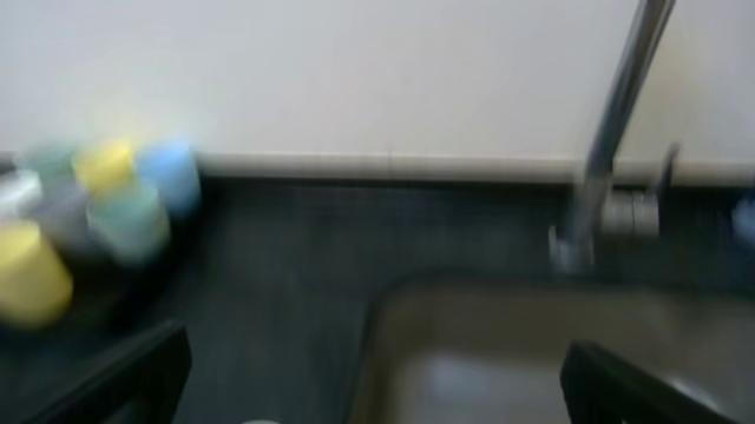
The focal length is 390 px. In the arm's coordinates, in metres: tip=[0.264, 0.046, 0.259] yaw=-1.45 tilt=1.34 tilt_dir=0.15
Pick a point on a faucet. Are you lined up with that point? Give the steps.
Faucet: at (614, 130)
Going straight down, the gripper lands: below the picture
Error right in the picture ≈ 0.201 m
Error up in the picture ≈ 0.267 m
Picture right, in the arm's axes = (cos(yaw), sin(yaw)) = (cos(-1.45), sin(-1.45)) = (0.121, -0.993)
Picture up, in the arm's axes = (-sin(yaw), cos(yaw)) = (0.993, 0.121)
Move = error right · picture right + error up · picture up = 0.201 · (0.121, -0.993) + 0.267 · (0.993, 0.121) = (0.289, -0.167) m
Target = tip + move = (0.264, 0.046) + (0.289, -0.167) = (0.553, -0.121) m
Length of the move = √(0.289² + (-0.167)²) = 0.334 m
Lined up (within 0.02 m)? 0.334 ≥ 0.02, so no
